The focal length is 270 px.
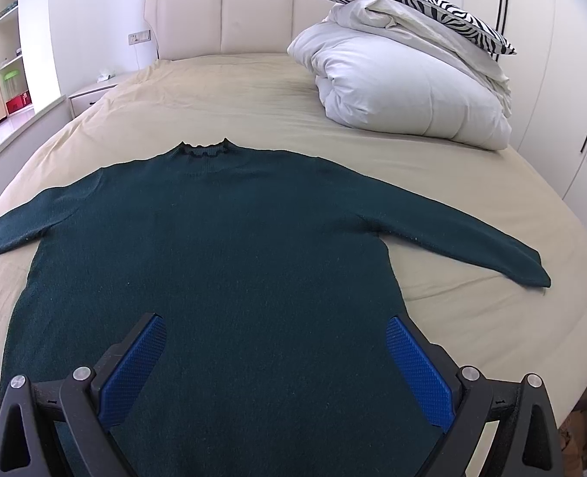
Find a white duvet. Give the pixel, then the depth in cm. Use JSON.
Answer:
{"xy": [405, 88], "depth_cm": 47.9}

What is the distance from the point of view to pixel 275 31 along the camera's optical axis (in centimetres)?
128.4

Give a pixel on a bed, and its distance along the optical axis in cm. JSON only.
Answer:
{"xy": [266, 105], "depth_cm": 65.5}

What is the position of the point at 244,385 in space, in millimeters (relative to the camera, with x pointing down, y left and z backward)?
(118, 38, -190)

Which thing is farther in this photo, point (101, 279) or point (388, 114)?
point (388, 114)

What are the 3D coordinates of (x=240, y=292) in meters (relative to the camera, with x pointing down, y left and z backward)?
(0.052, 0.051, -0.251)

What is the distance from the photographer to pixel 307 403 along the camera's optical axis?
18.4 centimetres

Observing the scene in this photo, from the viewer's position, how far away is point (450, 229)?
1.161 ft

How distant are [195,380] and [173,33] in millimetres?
1877

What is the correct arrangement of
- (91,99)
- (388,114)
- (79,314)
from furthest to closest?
(91,99)
(388,114)
(79,314)

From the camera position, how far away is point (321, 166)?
1.385 ft

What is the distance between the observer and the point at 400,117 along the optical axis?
0.52m

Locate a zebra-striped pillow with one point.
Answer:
[408,1]

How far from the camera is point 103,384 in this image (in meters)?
0.06

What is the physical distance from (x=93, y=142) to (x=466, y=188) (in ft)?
2.67

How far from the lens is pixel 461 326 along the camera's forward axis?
24.6cm

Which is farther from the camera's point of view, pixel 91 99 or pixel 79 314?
pixel 91 99

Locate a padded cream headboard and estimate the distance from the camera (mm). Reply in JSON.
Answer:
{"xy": [222, 18], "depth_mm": 1187}

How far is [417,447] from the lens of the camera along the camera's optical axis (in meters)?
0.16

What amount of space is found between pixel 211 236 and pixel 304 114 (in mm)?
471

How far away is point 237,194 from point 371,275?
20.4 centimetres
